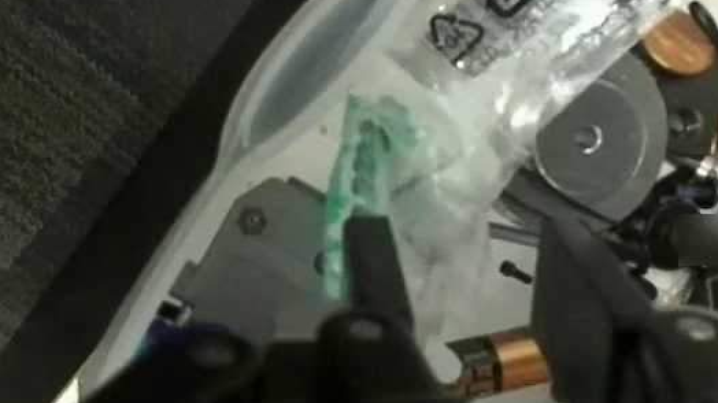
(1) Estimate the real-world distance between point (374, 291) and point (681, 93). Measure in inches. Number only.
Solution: 4.9
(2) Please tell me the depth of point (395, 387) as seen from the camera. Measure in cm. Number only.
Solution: 11.0
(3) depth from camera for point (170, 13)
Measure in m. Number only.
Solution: 1.078
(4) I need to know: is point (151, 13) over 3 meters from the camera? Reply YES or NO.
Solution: NO
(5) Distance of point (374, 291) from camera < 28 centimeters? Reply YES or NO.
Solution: YES
